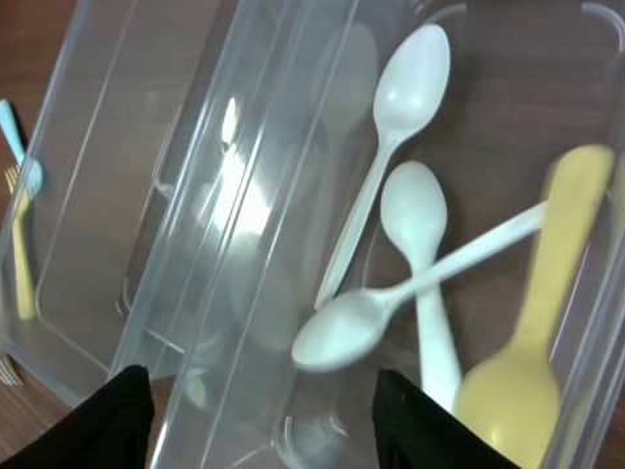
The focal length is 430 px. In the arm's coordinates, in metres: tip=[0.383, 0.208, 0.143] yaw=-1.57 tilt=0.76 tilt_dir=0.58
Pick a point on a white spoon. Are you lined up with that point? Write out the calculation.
White spoon: pixel (416, 75)
Going straight down, the gripper lands at: (396, 345)
Gap right in the image ≈ 0.021 m
Gap up in the image ≈ 0.144 m
Image right, in the arm's axes = (cos(yaw), sin(yaw)) = (cos(-1.57), sin(-1.57)) = (0.001, -1.000)
Image up, in the arm's axes = (-sin(yaw), cos(yaw)) = (1.000, 0.001)
Move = gap right × image right + gap up × image up = 0.021 × (0.001, -1.000) + 0.144 × (1.000, 0.001) = (0.144, -0.021) m
Target = tip + move = (0.383, 0.208) + (0.144, -0.021) = (0.527, 0.187) m
Distance to move = √(0.144² + (-0.021)²) = 0.146 m
Lined up (within 0.02 m)? 0.146 ≥ 0.02, so no
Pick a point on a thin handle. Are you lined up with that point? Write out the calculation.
Thin handle: pixel (358, 218)
Going straight down, the gripper lands at: (396, 345)
Gap right in the image ≈ -0.017 m
Gap up in the image ≈ 0.071 m
Image right, in the arm's axes = (cos(yaw), sin(yaw)) = (cos(-1.57), sin(-1.57)) = (0.001, -1.000)
Image up, in the arm's axes = (-sin(yaw), cos(yaw)) = (1.000, 0.001)
Move = gap right × image right + gap up × image up = -0.017 × (0.001, -1.000) + 0.071 × (1.000, 0.001) = (0.071, 0.017) m
Target = tip + move = (0.383, 0.208) + (0.071, 0.017) = (0.454, 0.225) m
Distance to move = √(0.071² + 0.017²) = 0.073 m
Lined up (within 0.02 m)? 0.073 ≥ 0.02, so no
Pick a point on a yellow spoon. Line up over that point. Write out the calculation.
Yellow spoon: pixel (506, 409)
Going straight down, the gripper lands at: (396, 345)
Gap right in the image ≈ 0.050 m
Gap up in the image ≈ -0.023 m
Image right, in the arm's axes = (cos(yaw), sin(yaw)) = (cos(-1.57), sin(-1.57)) = (0.001, -1.000)
Image up, in the arm's axes = (-sin(yaw), cos(yaw)) = (1.000, 0.001)
Move = gap right × image right + gap up × image up = 0.050 × (0.001, -1.000) + (-0.023) × (1.000, 0.001) = (-0.023, -0.050) m
Target = tip + move = (0.383, 0.208) + (-0.023, -0.050) = (0.360, 0.158) m
Distance to move = √((-0.023)² + (-0.050)²) = 0.055 m
Lined up already (within 0.02 m)? 0.055 ≥ 0.02, so no
